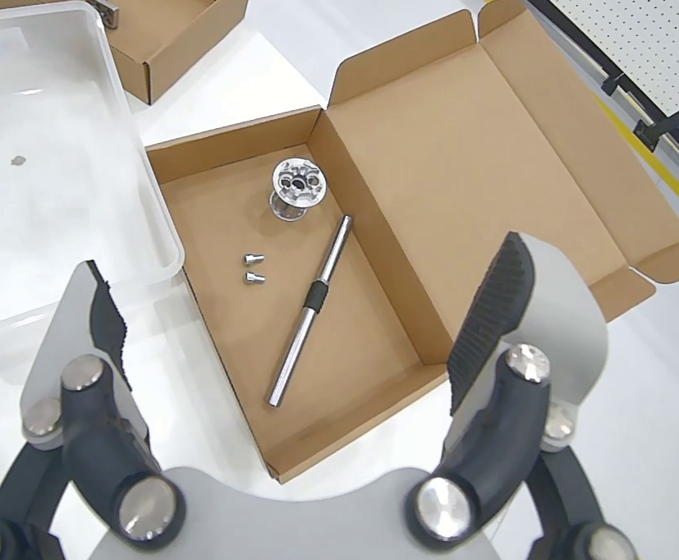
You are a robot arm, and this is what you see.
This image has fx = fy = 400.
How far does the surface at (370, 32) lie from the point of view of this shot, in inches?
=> 53.2
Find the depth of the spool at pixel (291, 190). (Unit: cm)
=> 40.1
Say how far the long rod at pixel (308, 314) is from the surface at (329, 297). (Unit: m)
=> 0.035
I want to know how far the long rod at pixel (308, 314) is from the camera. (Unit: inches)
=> 16.3
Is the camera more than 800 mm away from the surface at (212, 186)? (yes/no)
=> no
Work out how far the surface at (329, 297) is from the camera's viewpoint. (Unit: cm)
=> 43.8
